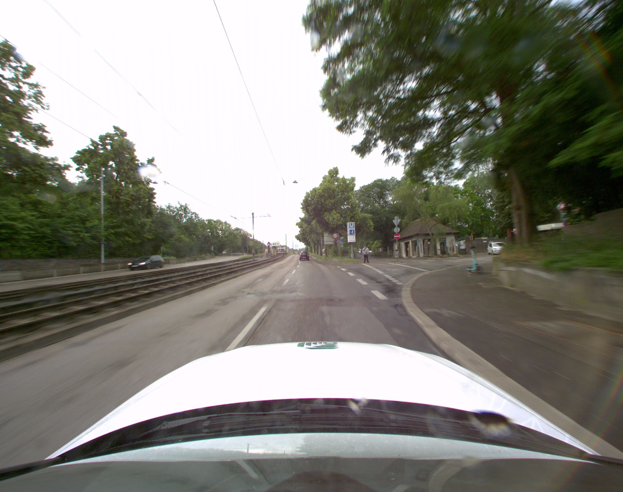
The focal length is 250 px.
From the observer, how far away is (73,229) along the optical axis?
2313cm

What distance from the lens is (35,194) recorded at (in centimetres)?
2154

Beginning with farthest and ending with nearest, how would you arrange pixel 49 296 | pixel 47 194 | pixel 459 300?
pixel 47 194
pixel 49 296
pixel 459 300

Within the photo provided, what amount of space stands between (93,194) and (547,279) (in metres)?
41.4

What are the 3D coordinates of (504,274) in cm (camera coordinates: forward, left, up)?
(808, -640, -92)

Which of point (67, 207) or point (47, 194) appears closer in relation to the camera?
point (67, 207)

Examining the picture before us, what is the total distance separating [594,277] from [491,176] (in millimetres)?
3494

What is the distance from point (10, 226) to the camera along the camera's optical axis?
57.3 feet

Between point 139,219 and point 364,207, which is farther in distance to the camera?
point 364,207

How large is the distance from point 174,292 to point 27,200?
76.6ft

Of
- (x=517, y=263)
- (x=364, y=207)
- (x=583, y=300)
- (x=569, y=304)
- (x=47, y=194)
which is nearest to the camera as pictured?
(x=583, y=300)

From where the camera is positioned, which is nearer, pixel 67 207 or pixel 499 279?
pixel 499 279

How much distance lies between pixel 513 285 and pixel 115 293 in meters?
13.0

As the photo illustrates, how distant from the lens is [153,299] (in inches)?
293

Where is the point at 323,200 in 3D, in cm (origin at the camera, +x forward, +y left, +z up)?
(3060, -157, 554)

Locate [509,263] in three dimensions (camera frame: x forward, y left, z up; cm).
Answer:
(749, -610, -53)

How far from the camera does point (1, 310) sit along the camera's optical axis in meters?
6.26

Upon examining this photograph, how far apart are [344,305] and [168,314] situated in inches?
172

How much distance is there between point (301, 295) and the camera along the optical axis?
809 centimetres

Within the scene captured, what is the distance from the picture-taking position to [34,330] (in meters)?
4.71

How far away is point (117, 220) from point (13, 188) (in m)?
8.93

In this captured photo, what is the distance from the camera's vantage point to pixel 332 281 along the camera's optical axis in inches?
434

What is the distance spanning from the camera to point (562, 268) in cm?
504
